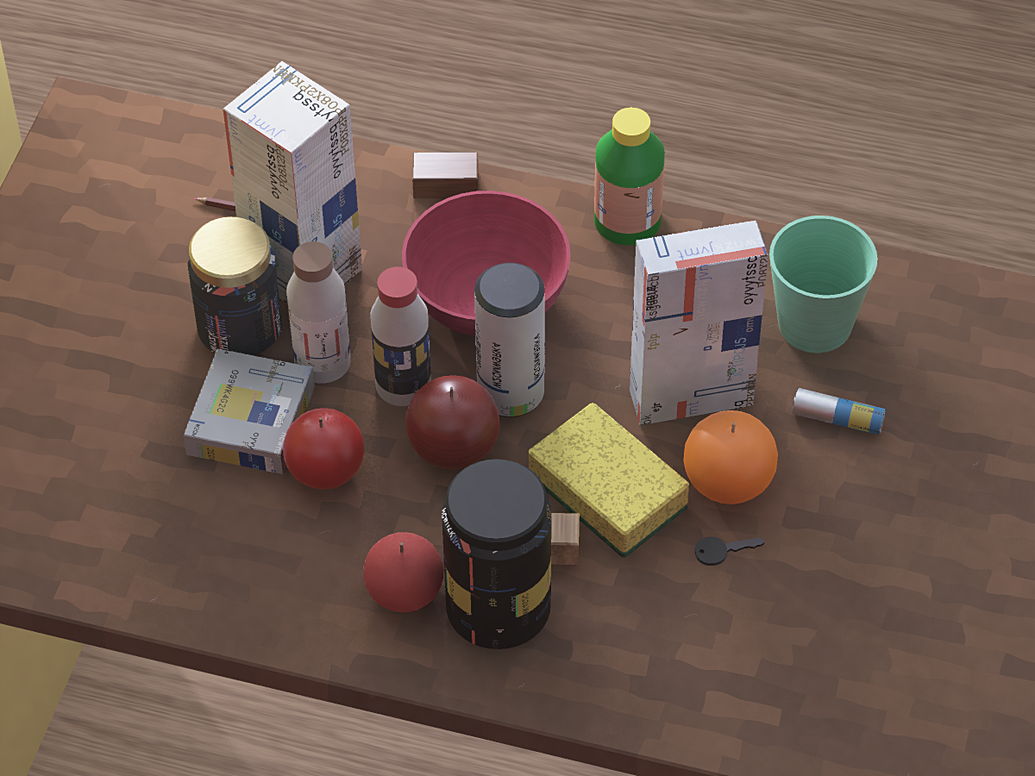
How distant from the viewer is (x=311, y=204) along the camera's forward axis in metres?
2.217

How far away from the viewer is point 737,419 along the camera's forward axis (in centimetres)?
216.5

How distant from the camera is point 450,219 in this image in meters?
2.321

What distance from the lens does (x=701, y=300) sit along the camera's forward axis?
2.131 metres

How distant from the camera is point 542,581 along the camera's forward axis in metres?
2.070

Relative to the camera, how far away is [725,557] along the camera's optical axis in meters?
2.164

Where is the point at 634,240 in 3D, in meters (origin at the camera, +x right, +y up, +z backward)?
(0.096, 0.121, -2.350)

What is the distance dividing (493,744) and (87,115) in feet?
2.946

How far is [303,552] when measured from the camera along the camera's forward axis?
7.124ft

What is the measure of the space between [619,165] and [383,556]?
1.298 ft

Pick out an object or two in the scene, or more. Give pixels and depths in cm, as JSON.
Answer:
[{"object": "jar", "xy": [235, 286], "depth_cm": 221.0}]

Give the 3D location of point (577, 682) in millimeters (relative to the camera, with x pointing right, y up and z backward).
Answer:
(44, -217, -2100)

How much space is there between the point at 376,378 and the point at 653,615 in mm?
299

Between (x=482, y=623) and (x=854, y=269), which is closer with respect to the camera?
(x=482, y=623)

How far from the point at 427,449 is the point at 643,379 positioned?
0.175m

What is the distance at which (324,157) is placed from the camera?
7.197 feet

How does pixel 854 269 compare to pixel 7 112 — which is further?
pixel 7 112

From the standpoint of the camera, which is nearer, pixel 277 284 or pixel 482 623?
pixel 482 623
